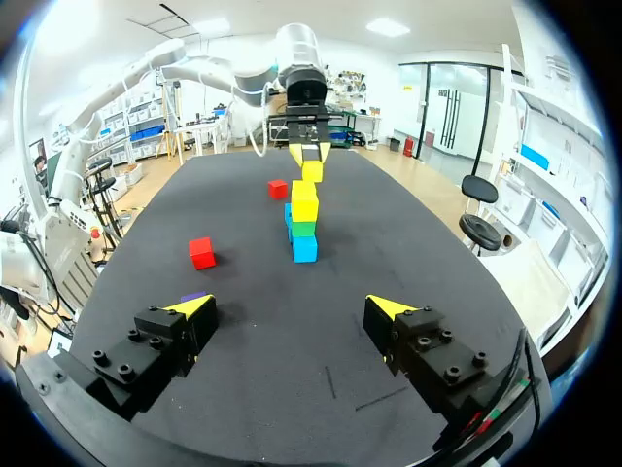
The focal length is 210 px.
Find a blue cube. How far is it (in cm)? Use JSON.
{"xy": [303, 245], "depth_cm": 27.0}
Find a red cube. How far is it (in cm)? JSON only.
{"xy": [201, 253], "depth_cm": 24.6}
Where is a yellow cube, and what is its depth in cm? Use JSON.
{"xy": [312, 167], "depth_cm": 33.0}
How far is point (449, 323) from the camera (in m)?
0.189
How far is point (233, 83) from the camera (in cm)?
38.7
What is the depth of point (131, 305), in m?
0.191
